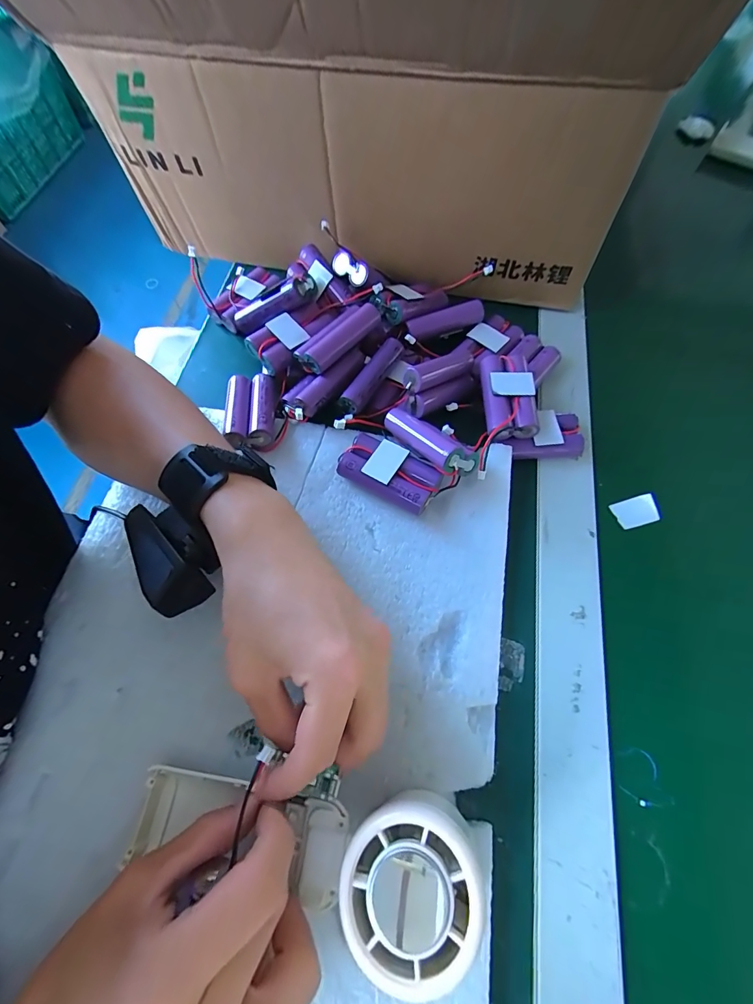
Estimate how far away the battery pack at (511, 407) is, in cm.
30.3
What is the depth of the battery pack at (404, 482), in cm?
28.3
